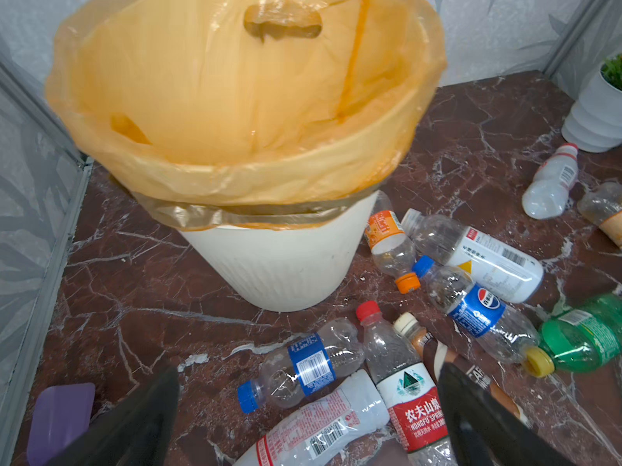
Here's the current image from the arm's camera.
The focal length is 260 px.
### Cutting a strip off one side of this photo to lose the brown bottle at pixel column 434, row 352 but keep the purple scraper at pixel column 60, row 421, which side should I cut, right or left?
Right.

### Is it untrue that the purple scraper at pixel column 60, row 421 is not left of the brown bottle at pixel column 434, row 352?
Yes.

